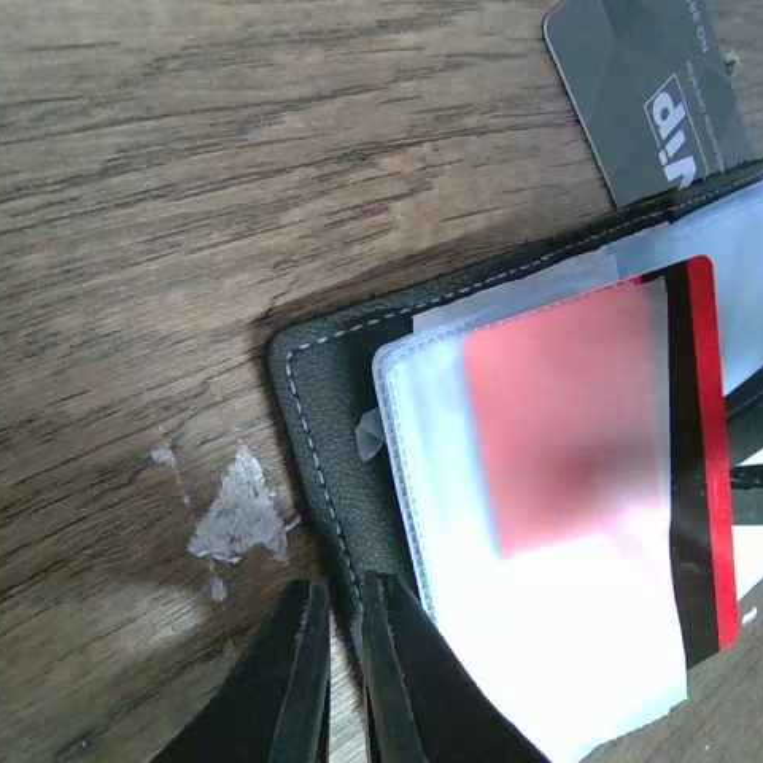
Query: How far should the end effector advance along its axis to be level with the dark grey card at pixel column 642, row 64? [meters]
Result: 0.077 meters
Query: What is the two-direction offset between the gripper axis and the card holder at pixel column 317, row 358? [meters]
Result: left by 0.004 meters and up by 0.037 meters
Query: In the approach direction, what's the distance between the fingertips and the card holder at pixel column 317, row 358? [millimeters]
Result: 13 millimeters
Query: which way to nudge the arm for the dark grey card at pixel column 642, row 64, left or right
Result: right
